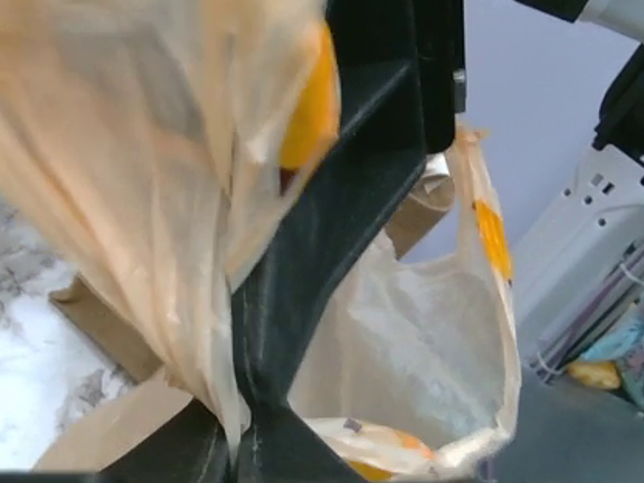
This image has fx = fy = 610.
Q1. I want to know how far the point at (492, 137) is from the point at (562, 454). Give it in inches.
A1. 15.4 inches

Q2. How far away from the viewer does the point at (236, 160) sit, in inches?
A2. 3.6 inches

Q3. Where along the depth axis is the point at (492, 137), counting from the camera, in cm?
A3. 76.8 centimeters

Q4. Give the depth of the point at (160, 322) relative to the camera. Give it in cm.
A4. 9.0 centimeters

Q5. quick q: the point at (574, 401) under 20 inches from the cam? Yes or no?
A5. no

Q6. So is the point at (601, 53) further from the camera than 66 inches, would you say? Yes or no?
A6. no

